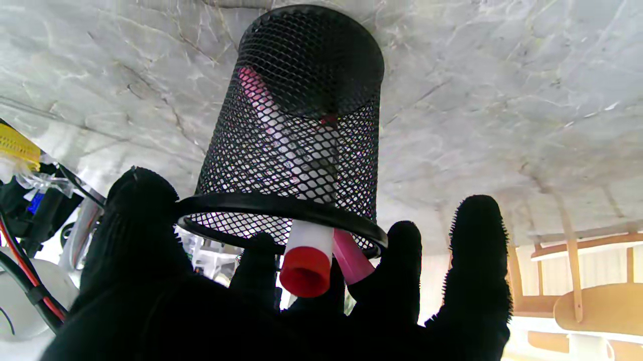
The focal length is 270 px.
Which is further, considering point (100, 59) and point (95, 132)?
point (95, 132)

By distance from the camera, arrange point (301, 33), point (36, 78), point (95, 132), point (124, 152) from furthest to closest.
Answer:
point (124, 152)
point (95, 132)
point (36, 78)
point (301, 33)

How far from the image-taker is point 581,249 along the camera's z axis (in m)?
0.37

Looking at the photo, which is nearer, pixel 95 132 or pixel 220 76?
pixel 220 76

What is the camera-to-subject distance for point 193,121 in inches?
8.82

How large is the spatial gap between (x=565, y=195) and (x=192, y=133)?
13.96 inches

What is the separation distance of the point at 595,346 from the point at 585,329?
0.02m

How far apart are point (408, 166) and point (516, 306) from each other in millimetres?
366

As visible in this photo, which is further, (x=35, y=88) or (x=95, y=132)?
(x=95, y=132)

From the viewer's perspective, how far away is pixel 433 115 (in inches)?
7.08

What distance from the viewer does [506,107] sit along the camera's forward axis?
164 millimetres

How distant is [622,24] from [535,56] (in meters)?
0.03

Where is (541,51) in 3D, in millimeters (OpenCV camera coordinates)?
(107, -63, 127)

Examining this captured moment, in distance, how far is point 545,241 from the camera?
15.87 inches

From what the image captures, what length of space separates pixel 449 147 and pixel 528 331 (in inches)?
14.66

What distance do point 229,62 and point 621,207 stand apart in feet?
1.26

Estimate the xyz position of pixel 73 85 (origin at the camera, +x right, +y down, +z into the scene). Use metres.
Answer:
(-0.177, -0.073, 0.199)

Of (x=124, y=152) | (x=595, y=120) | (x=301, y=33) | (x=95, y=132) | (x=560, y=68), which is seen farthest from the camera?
(x=124, y=152)

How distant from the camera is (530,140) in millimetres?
191

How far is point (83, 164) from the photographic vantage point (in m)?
0.36

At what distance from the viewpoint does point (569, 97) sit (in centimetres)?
15.0

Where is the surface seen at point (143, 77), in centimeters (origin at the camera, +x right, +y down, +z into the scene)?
(-11.3, -7.1, 18.1)

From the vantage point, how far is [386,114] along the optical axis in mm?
186
